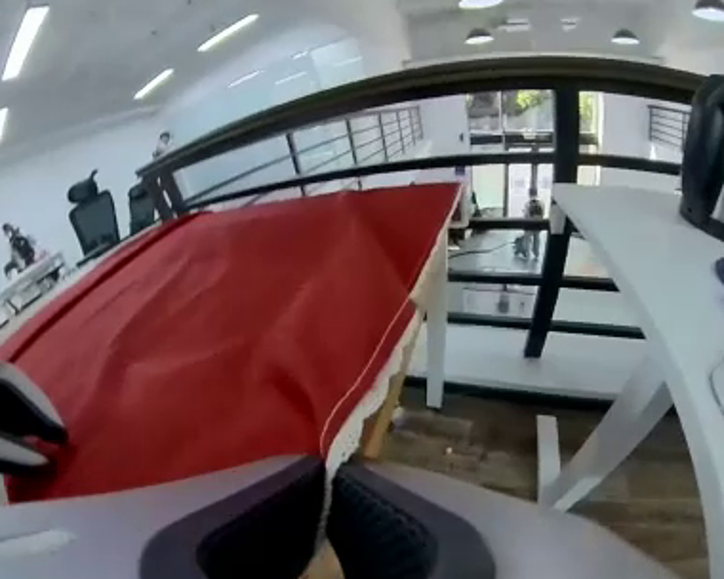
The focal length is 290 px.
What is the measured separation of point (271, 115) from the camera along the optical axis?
0.751 metres

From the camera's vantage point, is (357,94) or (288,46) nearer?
(357,94)

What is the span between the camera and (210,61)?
15.067 ft

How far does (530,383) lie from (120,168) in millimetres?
7569

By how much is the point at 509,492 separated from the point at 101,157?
7.694m

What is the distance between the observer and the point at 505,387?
93.0cm

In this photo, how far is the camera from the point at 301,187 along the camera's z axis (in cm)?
91.6

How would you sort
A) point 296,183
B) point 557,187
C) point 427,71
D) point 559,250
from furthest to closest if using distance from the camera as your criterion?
point 296,183
point 559,250
point 427,71
point 557,187

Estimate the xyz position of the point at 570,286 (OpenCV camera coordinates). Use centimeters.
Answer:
(62.2, -1.7, 77.4)

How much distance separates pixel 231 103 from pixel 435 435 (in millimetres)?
6808

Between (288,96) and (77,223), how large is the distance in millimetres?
4762

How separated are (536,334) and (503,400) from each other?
262mm

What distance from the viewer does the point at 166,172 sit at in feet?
3.270

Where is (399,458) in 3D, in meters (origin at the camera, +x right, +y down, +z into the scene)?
(0.135, 0.560, 0.870)

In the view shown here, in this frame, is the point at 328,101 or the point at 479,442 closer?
the point at 328,101

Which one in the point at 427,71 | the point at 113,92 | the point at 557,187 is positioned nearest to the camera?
the point at 557,187

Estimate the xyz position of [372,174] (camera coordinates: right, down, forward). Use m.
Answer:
(0.034, -0.330, 0.803)

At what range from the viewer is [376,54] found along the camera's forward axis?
14.947 ft

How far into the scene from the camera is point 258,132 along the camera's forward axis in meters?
0.797

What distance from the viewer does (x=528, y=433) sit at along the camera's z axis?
827 mm

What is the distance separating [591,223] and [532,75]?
423 millimetres

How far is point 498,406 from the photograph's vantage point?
94.2cm

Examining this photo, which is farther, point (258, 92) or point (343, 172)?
point (258, 92)
